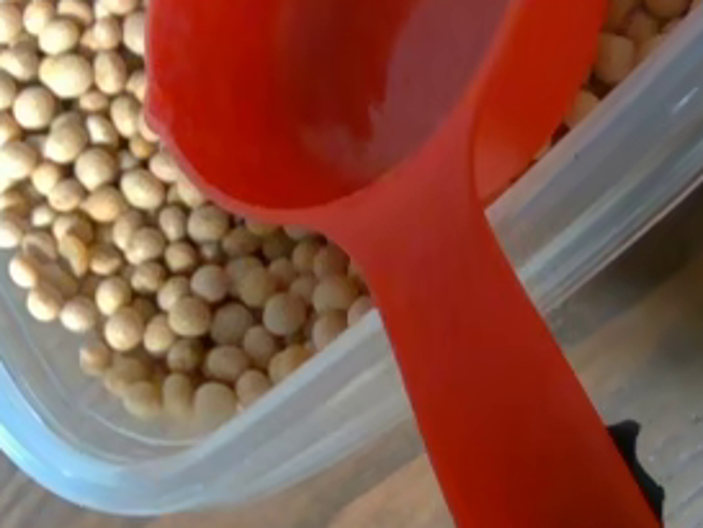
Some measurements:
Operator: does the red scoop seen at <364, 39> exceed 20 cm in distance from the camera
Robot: no
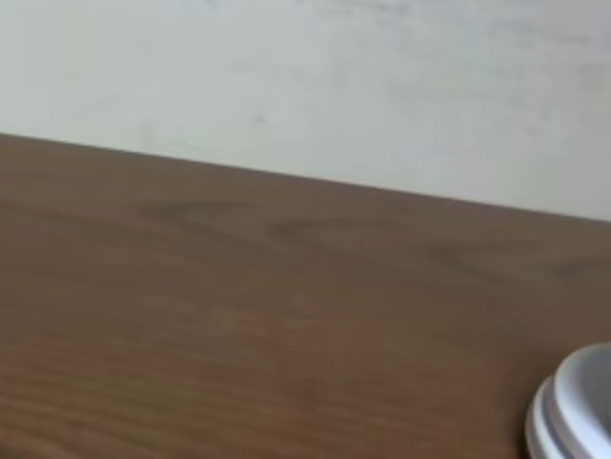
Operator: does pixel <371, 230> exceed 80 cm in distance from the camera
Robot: no
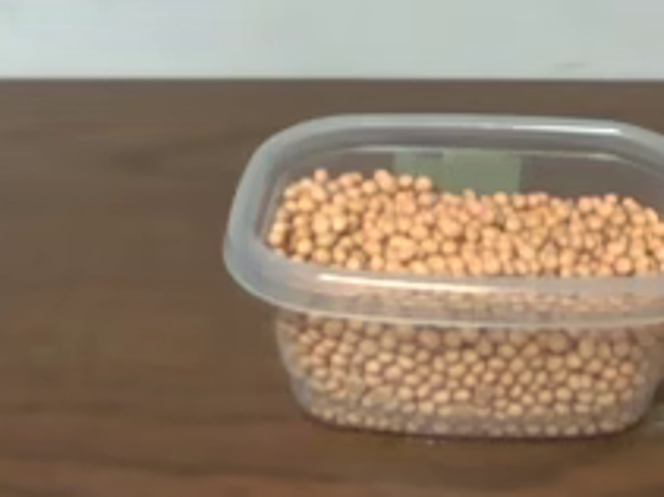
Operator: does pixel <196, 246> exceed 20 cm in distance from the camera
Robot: yes
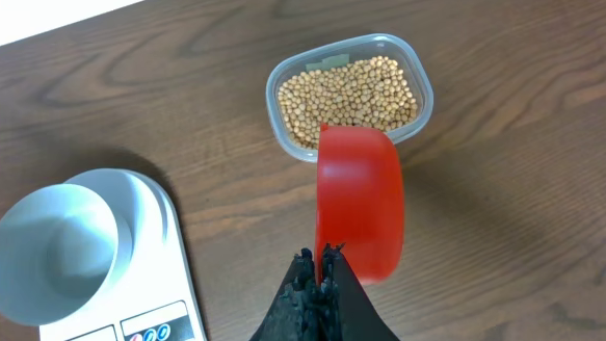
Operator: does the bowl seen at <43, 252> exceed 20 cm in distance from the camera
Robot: yes
